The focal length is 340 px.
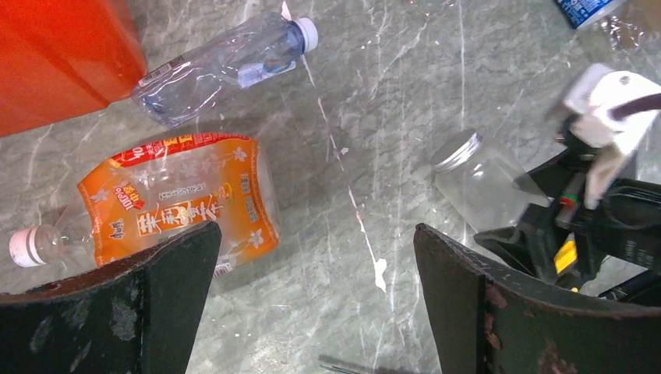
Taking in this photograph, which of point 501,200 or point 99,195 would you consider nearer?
point 99,195

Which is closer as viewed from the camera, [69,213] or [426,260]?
[426,260]

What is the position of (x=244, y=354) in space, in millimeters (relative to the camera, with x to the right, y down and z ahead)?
(-79, 154, 311)

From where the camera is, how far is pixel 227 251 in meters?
0.261

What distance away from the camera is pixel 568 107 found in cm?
19.4

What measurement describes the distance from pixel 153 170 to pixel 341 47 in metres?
0.232

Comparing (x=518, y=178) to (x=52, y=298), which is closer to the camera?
(x=52, y=298)

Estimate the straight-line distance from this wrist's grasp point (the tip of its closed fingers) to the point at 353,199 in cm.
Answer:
20.4

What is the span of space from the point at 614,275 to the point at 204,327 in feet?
1.557

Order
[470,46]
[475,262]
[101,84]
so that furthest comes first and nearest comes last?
[470,46], [101,84], [475,262]

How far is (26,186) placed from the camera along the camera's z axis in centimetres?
29.2

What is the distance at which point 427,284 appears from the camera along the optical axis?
12.8 cm

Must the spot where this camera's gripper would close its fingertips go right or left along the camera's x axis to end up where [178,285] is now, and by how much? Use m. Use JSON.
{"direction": "left", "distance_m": 0.043}

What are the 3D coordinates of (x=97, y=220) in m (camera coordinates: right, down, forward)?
(-0.177, 0.024, 0.254)

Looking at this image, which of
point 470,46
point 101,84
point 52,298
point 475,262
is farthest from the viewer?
point 470,46

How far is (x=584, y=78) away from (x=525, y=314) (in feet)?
0.658

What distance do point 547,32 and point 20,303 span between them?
1.811ft

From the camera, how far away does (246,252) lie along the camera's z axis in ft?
0.865

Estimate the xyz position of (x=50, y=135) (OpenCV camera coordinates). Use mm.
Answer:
(-253, -49, 301)

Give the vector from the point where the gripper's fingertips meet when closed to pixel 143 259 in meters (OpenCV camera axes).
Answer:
(-0.048, 0.003, -0.052)

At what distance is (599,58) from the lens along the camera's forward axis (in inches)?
17.52

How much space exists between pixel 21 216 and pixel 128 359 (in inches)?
11.80

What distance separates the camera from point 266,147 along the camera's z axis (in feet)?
1.115

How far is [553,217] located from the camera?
0.224 meters

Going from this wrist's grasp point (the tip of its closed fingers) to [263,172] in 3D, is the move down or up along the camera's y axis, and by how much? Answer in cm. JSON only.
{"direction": "up", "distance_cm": 3.1}

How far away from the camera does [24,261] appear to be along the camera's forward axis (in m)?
0.246

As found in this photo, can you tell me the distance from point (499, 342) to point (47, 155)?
372mm
